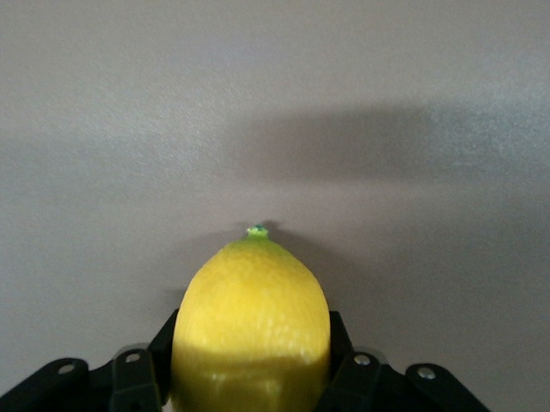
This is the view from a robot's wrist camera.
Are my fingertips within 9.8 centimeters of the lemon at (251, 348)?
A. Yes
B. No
A.
